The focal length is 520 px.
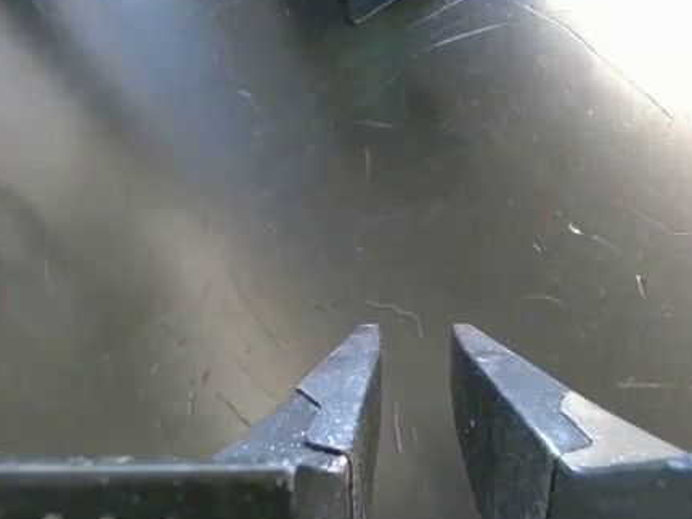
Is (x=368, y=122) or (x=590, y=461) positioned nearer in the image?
(x=590, y=461)

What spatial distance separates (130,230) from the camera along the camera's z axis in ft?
0.82

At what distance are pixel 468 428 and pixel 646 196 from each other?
0.553ft

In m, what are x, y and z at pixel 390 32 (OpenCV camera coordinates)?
(0.024, -0.119, 0.273)

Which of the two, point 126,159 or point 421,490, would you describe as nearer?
point 421,490

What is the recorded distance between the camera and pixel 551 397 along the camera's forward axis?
0.07 m

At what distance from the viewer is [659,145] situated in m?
0.22

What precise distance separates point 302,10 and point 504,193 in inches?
6.29

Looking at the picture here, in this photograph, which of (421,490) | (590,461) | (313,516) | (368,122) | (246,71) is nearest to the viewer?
(313,516)

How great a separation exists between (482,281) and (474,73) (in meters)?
0.11

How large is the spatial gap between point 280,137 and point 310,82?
3.6 cm

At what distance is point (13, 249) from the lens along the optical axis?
0.26 metres

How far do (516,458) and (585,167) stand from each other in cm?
18.2

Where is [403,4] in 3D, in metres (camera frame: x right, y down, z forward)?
(0.032, -0.138, 0.280)

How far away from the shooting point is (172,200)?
0.829 ft

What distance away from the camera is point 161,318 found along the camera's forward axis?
0.746ft

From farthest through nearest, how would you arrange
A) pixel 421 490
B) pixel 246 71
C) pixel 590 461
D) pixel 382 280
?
1. pixel 246 71
2. pixel 382 280
3. pixel 421 490
4. pixel 590 461

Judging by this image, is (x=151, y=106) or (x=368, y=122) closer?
(x=368, y=122)

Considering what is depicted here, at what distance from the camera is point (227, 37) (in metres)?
0.29

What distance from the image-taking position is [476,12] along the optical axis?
269 millimetres

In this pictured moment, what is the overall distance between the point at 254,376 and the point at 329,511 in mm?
173

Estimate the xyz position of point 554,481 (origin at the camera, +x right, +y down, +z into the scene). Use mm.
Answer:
(25, 27, 60)

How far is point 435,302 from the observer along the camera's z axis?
20.8 cm
